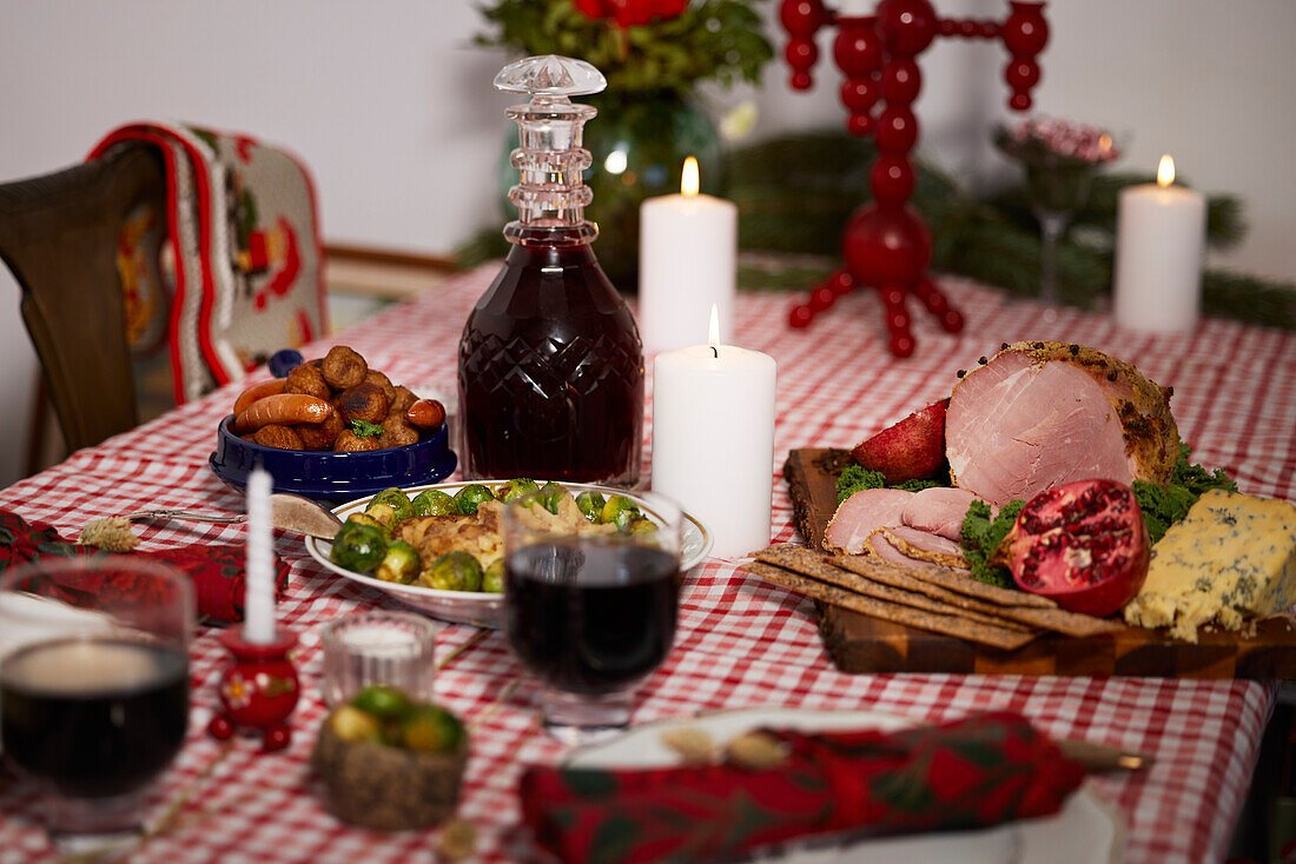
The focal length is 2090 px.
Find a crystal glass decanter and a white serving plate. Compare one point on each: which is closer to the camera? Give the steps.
Crystal glass decanter: pixel (553, 312), depth ≈ 132.8 cm
White serving plate: pixel (481, 602), depth ≈ 115.1 cm
Compare the depths: 115.1 < 132.8
Answer: white serving plate
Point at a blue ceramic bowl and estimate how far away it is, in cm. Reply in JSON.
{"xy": [335, 466], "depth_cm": 129.1}
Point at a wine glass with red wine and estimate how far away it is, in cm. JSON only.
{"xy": [592, 606], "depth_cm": 103.9}
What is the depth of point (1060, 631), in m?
1.149
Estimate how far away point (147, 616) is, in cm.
100.5
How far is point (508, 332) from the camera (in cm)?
133.0
